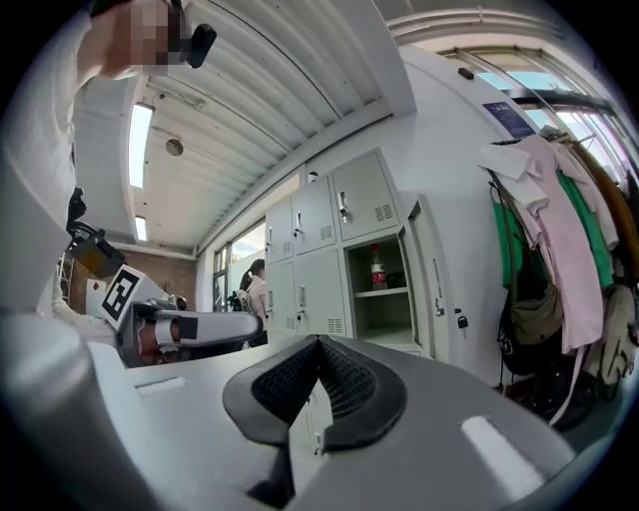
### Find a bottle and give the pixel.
(378, 266)

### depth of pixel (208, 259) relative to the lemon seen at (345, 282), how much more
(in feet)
Not in frame

